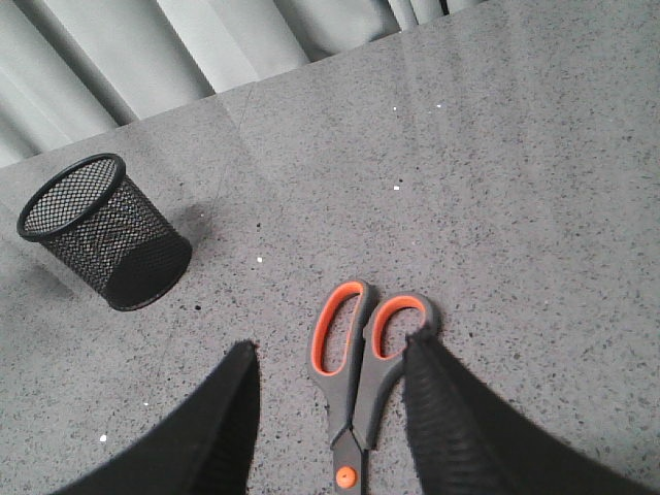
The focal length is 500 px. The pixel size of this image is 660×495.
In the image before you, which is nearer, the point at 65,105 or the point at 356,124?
the point at 356,124

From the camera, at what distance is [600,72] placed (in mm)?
390

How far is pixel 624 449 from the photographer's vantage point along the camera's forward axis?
217mm

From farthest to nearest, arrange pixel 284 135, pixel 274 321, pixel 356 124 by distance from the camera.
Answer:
pixel 284 135 > pixel 356 124 > pixel 274 321

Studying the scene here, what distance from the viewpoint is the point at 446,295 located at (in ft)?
1.004

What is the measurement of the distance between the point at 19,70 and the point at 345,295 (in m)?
0.550

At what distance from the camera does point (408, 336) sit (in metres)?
0.298

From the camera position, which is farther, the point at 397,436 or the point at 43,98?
the point at 43,98

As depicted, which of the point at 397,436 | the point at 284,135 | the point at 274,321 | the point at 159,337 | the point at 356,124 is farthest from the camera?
the point at 284,135

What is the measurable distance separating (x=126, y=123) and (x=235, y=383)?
0.699 metres

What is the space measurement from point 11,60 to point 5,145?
165 millimetres

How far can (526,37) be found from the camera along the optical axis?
464mm

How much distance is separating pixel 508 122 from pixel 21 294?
18.60 inches

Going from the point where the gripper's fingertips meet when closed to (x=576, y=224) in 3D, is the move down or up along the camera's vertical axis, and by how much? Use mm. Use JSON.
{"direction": "up", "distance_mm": 39}

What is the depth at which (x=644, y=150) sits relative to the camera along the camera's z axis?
0.323m

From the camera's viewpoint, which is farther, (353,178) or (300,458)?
(353,178)

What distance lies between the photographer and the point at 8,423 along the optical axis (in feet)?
1.234

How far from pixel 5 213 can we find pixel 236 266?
16.21 inches

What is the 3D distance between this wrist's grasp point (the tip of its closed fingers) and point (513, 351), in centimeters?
17.7

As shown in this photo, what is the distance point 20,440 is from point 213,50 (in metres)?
0.448

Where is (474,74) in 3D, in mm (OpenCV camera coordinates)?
(126, -145, 454)

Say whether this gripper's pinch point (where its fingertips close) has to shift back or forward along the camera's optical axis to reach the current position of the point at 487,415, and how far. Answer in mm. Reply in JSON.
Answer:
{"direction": "back", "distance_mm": 39}

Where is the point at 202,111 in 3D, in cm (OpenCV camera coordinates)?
(-16.1, -15.3, 62.1)

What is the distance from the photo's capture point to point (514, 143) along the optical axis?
0.373 m

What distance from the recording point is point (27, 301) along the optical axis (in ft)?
1.578

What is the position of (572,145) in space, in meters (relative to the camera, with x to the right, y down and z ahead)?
(0.164, -0.062, 0.349)

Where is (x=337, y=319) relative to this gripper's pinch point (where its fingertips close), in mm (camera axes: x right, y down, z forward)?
(2, 21, 209)
